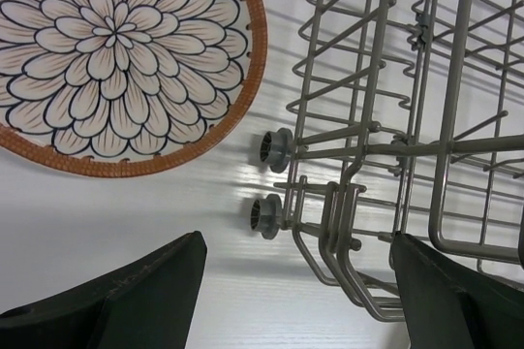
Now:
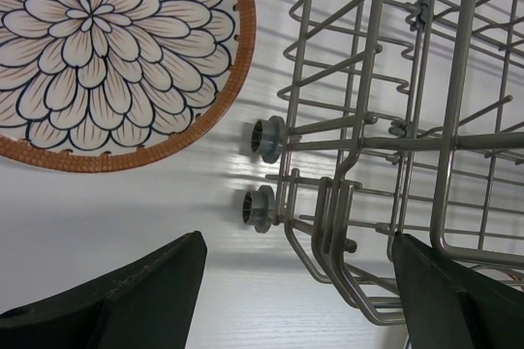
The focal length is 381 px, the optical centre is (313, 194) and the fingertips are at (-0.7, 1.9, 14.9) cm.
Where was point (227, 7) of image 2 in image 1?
[240, 26]
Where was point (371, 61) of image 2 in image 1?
[375, 75]
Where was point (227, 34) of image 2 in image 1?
[240, 51]
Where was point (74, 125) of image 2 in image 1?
[95, 133]
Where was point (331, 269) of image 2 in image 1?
[337, 268]
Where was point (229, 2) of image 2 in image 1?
[242, 22]
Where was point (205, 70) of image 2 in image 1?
[219, 84]
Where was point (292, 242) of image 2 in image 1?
[299, 246]
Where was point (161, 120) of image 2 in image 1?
[176, 130]
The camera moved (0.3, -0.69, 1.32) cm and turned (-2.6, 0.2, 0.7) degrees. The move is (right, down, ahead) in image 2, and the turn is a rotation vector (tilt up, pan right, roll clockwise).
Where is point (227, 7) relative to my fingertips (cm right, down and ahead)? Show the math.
Match in image 1: (240, 26)
Lens distortion: small
Corrected for the turn = (240, 26) rotated by (2.6, -0.2, -0.7) degrees = (235, 6)
Disparity in x = 235 - 227 = 8 px, too small to triangulate
Estimated depth ≈ 26.5 cm
Right of the camera ≈ -6.1 cm
Down from the camera ≈ -13.1 cm
From the fingertips = (right, down, depth) - fingertips = (-6.1, -13.1, 26.5) - (-0.7, 1.9, 14.9) = (-5.4, -15.0, 11.6) cm
Between the fingers? no
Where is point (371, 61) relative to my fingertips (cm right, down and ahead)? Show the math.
Match in image 1: (375, 75)
Lens distortion: small
Corrected for the turn = (375, 75) rotated by (2.6, -0.2, -0.7) degrees = (373, 55)
Disparity in y = 55 - 61 = -6 px, too small to triangulate
Estimated depth ≈ 15.7 cm
Right of the camera = (x - centre x) * depth / focal length = (371 - 313) * 15.7 / 381 = 2.4 cm
Down from the camera = (y - centre y) * depth / focal length = (61 - 194) * 15.7 / 381 = -5.5 cm
From the fingertips = (right, down, depth) - fingertips = (2.4, -5.5, 15.7) - (-0.7, 1.9, 14.9) = (3.1, -7.4, 0.8) cm
Between the fingers? no
